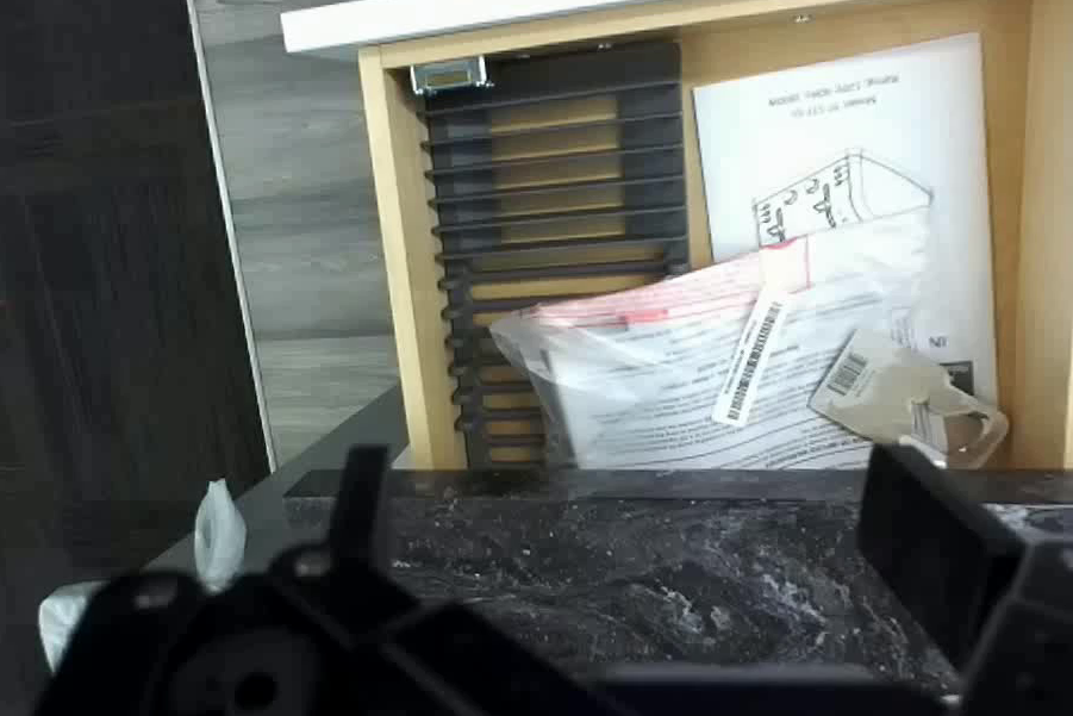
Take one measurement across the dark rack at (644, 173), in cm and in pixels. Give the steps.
Physical span ~ 15.0 cm
Edge pixels: (442, 268), (687, 239)
Apparent span = sqrt((687 - 442)**2 + (268 - 239)**2) = 247 px
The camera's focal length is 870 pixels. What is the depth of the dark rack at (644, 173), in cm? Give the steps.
Depth = focal length * physical span / apparent span = 870 * 15.0 / 247 = 52.8 cm
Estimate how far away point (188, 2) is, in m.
1.358
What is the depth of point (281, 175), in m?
1.399
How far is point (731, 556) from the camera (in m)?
0.410
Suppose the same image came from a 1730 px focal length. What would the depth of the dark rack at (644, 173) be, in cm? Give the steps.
Depth = focal length * physical span / apparent span = 1730 * 15.0 / 247 = 105.1 cm
